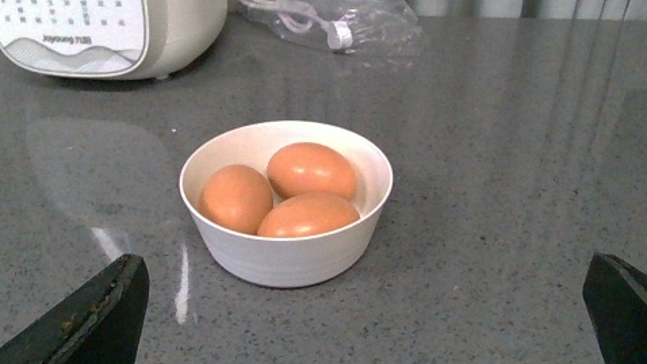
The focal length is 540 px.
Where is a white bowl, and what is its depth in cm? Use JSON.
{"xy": [306, 260], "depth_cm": 27.3}
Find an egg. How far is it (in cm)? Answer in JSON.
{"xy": [237, 199], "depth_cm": 29.6}
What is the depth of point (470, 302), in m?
0.28
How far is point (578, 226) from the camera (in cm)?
33.8
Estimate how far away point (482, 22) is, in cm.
69.9
